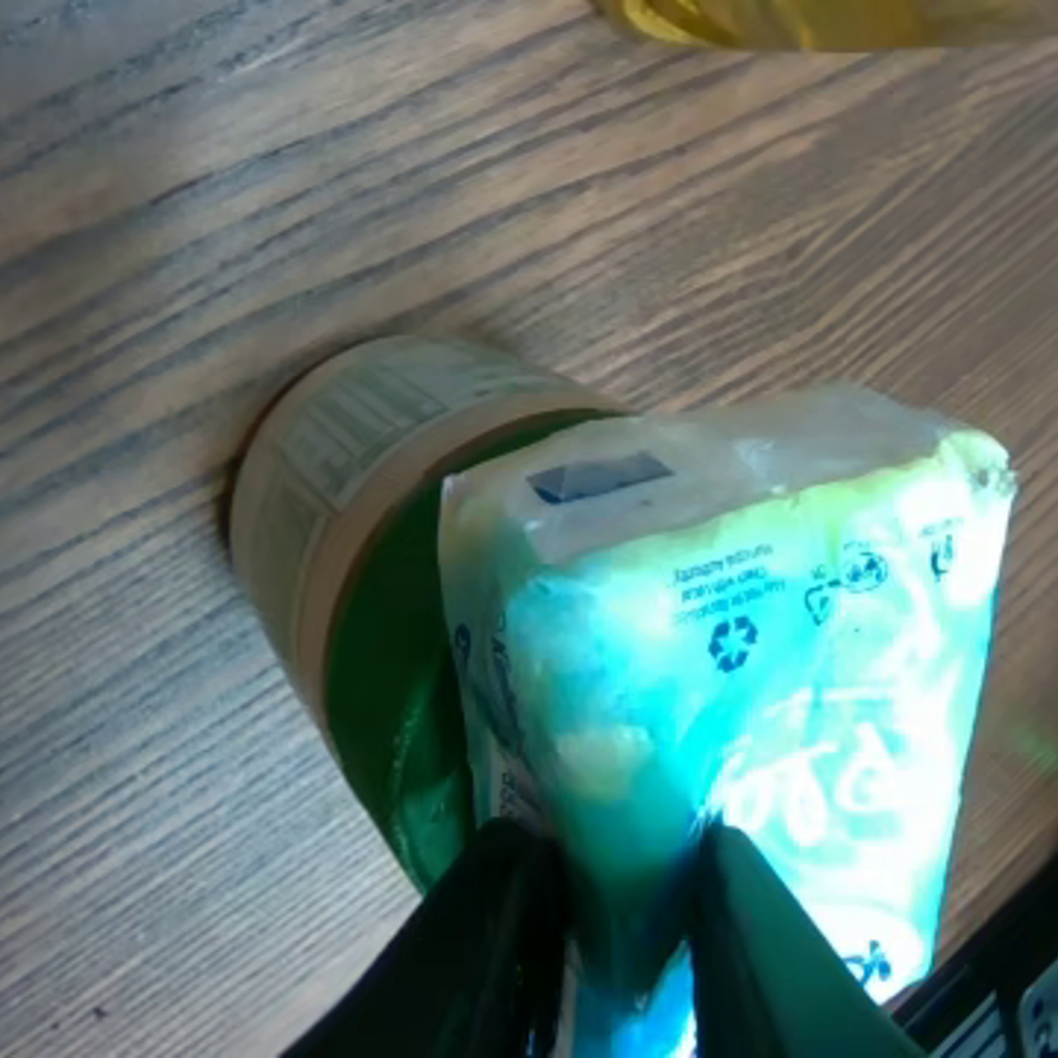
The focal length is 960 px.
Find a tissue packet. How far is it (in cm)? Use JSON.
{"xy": [718, 568], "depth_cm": 7.9}
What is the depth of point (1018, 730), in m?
0.334
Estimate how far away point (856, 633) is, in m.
0.089
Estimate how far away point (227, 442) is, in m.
0.161
